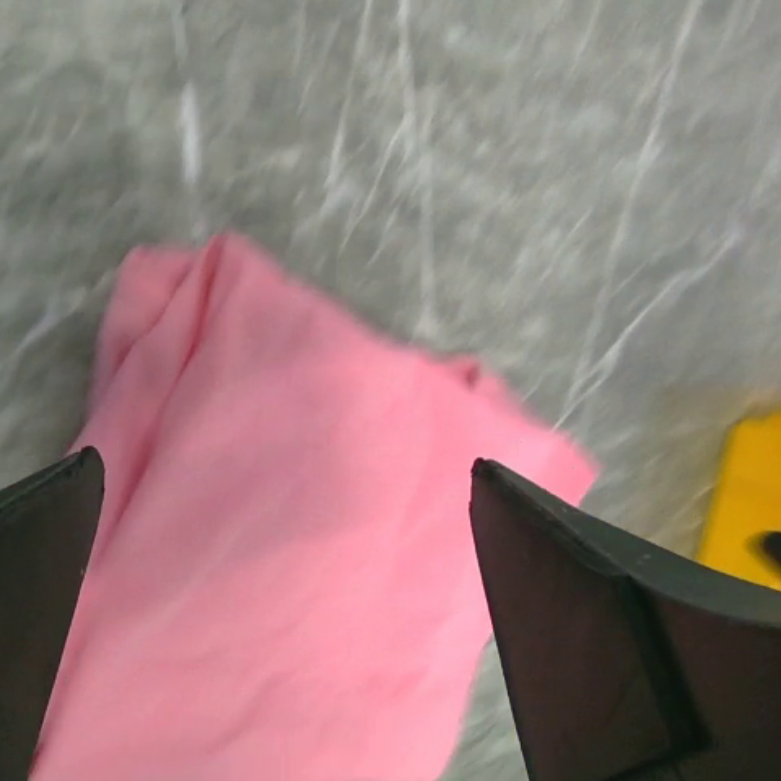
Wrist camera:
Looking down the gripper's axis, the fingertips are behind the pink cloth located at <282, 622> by 0.011 m.
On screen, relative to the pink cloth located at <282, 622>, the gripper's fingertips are higher.
